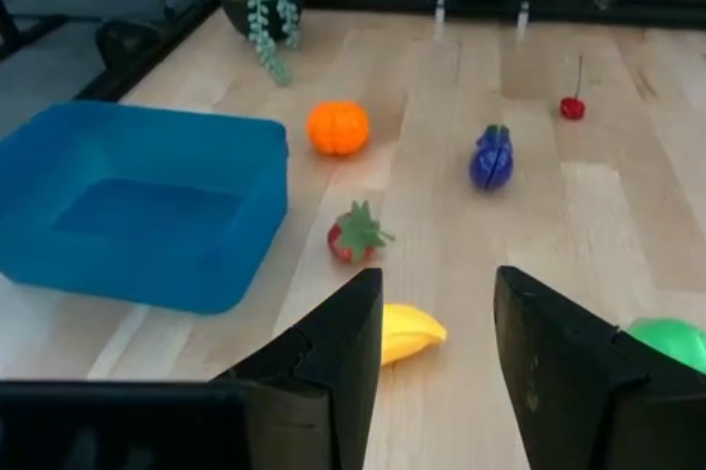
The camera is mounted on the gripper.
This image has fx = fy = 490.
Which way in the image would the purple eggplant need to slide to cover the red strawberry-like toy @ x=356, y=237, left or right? left
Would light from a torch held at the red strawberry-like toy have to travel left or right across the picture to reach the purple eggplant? right
